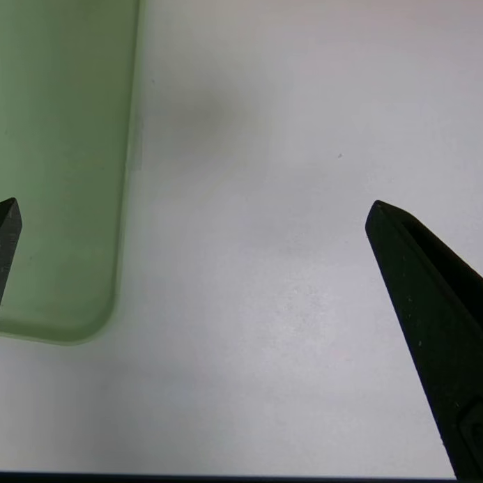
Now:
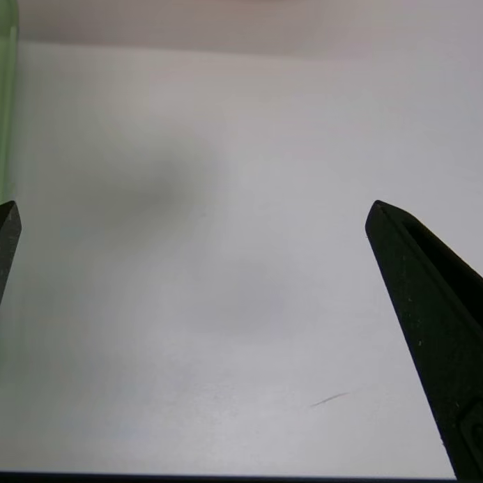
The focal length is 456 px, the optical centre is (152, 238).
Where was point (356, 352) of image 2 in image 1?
out of view
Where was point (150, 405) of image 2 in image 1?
[266, 347]
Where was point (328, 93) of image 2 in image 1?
out of view
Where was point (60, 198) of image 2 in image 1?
[189, 140]
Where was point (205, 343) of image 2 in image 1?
[326, 294]
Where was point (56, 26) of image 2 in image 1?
out of view
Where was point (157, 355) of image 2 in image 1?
[277, 302]
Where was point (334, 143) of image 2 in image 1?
out of view
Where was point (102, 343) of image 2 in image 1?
[223, 286]
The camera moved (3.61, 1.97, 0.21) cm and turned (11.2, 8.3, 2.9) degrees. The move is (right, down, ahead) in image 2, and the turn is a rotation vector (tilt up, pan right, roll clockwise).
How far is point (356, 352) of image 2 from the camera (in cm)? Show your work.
Match in image 1: out of view, so can't triangulate
Depth ≈ 27.5 cm
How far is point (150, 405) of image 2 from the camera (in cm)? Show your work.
Match in image 1: (266, 347)
Lens distortion: small
Corrected for the turn = (266, 347) rotated by (-11.2, -8.3, -2.9) degrees = (211, 438)
Disparity in x = 211 − 150 = 61 px
Pixels from centre = 211 − 152 = 59 px
Depth = (focal length × move right − pixels from centre × move ahead) ÷ disparity = (456 × 3.61 − 59 × 0.21) ÷ 61 = (1646.16 − 12.39) ÷ 61 = 1633.77 ÷ 61 = 26.8 cm
